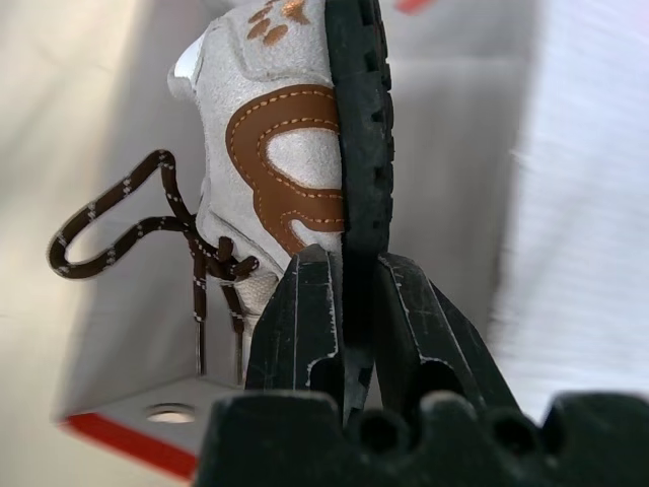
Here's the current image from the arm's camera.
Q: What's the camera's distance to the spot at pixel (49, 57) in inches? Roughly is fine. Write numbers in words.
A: Eleven inches
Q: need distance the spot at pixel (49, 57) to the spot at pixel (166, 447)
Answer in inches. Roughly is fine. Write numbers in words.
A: Eleven inches
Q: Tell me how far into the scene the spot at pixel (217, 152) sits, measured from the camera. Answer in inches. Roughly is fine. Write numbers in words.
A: Five inches
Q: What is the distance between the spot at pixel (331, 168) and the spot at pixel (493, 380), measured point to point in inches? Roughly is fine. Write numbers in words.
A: Two inches
